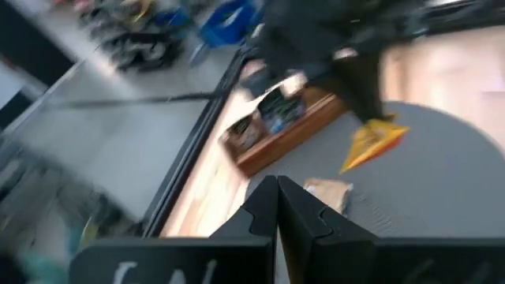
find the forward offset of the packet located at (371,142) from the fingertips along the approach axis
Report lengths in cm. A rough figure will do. 8
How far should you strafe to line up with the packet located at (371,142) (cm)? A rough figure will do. right by 8
